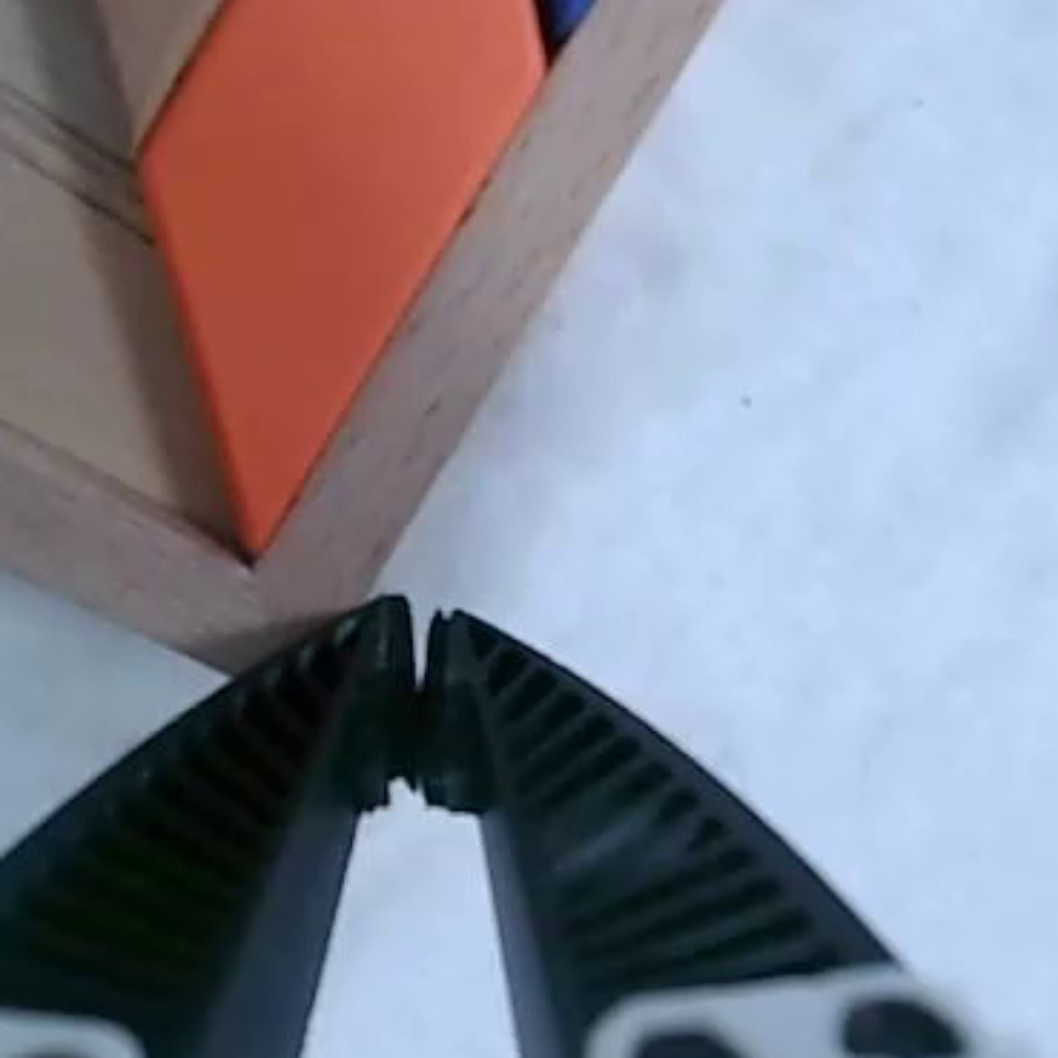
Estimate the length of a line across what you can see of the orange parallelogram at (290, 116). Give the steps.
True size ≈ 2.5 cm
Edge pixels: (194, 61), (462, 215)
Apparent size = √((462 − 194)² + (215 − 61)²) = 309 px
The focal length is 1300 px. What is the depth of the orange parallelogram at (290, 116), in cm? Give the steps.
Distance from the camera = focal length × true size / apparent size = 1300 × 2.5 / 309 = 10.5 cm
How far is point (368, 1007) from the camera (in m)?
0.134
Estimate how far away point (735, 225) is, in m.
0.122
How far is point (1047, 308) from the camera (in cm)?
12.8
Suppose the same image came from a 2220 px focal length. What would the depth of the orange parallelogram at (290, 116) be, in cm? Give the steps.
Distance from the camera = focal length × true size / apparent size = 2220 × 2.5 / 309 = 18.0 cm
